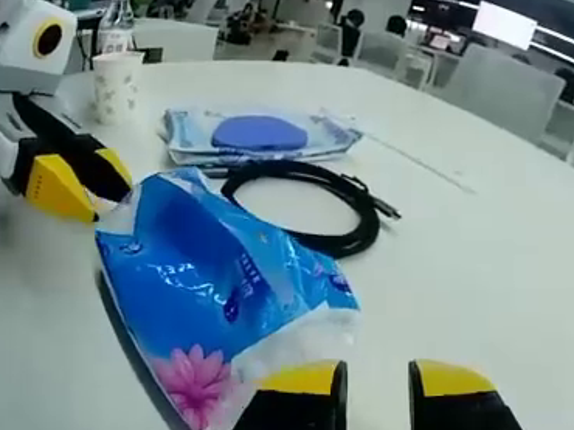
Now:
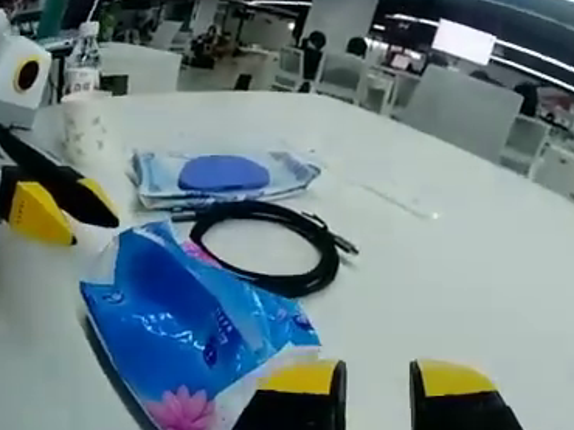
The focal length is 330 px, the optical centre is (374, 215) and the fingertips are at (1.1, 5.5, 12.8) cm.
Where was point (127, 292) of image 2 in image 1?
[147, 242]
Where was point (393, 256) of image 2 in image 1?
[432, 225]
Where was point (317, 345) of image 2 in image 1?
[353, 309]
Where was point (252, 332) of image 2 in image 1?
[282, 286]
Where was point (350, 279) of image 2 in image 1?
[390, 243]
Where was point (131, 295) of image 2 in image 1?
[150, 245]
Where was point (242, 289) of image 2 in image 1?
[275, 238]
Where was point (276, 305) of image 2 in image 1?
[313, 259]
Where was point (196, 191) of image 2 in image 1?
[230, 149]
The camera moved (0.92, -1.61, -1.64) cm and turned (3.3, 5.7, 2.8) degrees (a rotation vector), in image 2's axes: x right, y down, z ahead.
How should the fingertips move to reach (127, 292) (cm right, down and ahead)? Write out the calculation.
In image 1: (147, 242)
Lens distortion: too large to triangulate
Depth by eye ≈ 14.0 cm
Right of the camera ≈ -13.5 cm
Down from the camera ≈ 4.3 cm
From the fingertips = (right, down, depth) - fingertips = (-13.5, 4.3, 14.0) - (1.1, 5.5, 12.8) = (-14.6, -1.2, 1.2) cm
Would closing now pinch that exact spot? no
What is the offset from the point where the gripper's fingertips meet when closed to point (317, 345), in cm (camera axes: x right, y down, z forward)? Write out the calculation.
In image 1: (353, 309)
Lens distortion: too large to triangulate
Depth by eye ≈ 16.9 cm
Right of the camera ≈ -3.1 cm
Down from the camera ≈ 7.1 cm
From the fingertips = (right, down, depth) - fingertips = (-3.1, 7.1, 16.9) - (1.1, 5.5, 12.8) = (-4.2, 1.6, 4.1) cm
Would closing now pinch that exact spot? no
